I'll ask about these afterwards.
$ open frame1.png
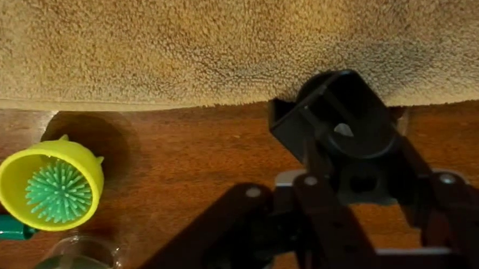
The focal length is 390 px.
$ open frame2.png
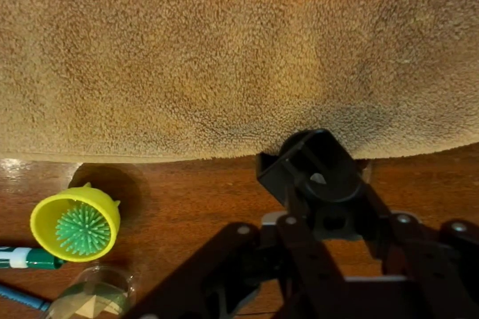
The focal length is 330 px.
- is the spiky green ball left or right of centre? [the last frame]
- Left.
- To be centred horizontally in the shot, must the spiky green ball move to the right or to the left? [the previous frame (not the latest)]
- Right.
